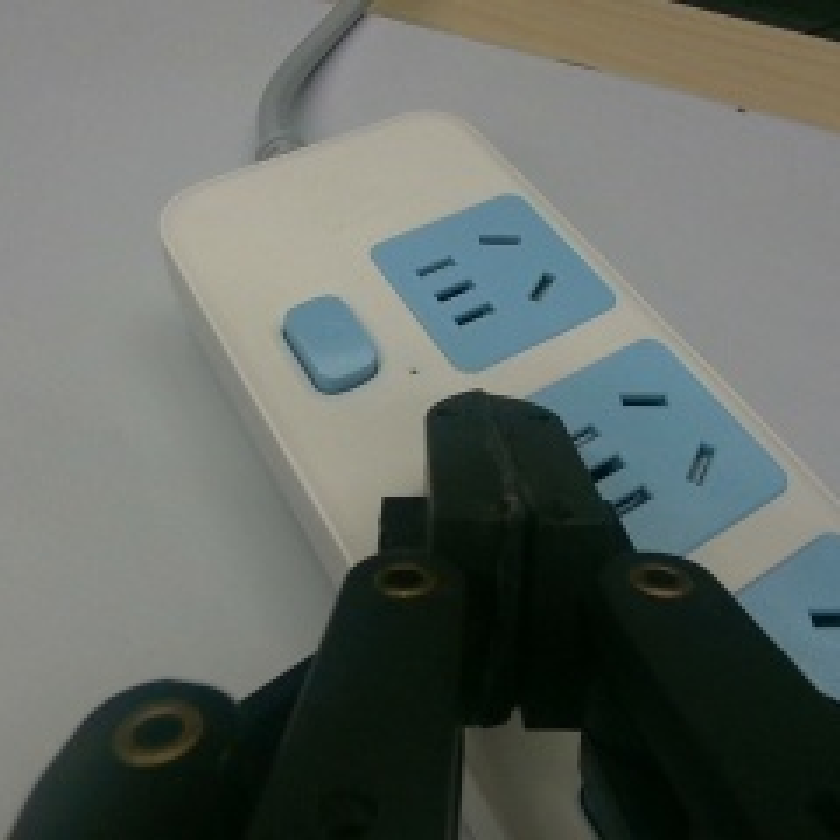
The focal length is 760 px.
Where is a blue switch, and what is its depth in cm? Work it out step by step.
Location: (323, 334)
Endpoints: (303, 361), (359, 326)
Span in pixels = √((359 − 303)² + (361 − 326)²) = 66 px
Actual span ≈ 1.1 cm
Depth = focal length × actual span / span in pixels = 760 × 1.1 / 66 = 12.7 cm
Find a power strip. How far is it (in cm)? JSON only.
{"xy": [390, 281], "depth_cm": 13.6}
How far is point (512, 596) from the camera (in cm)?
7.5
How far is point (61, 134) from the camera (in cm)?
20.2
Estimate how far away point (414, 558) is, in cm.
7.3
